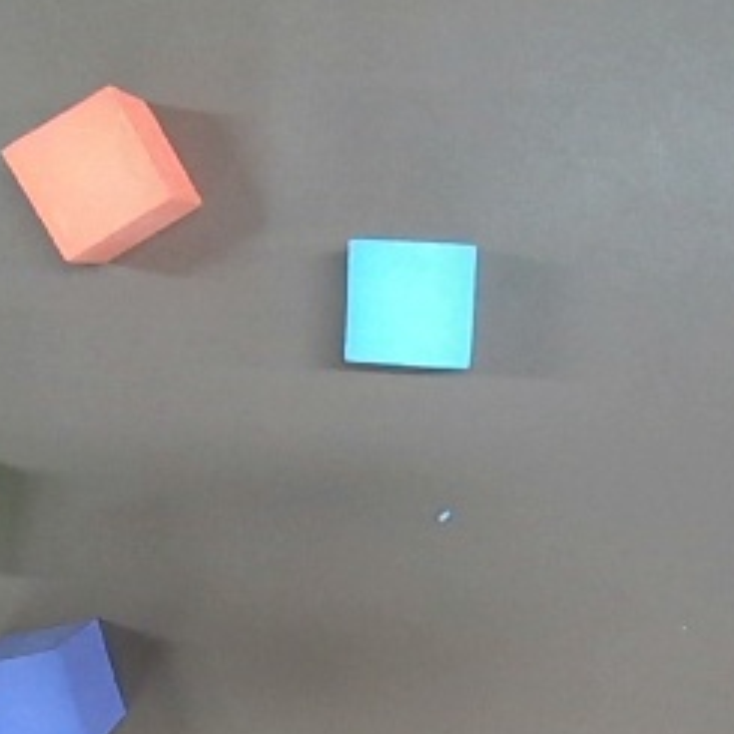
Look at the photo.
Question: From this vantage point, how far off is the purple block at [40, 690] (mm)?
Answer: About 596 mm from the camera.

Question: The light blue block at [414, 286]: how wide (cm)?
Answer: Something like 6.0 cm.

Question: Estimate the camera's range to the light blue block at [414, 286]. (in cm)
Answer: I'd say 55.2 cm.

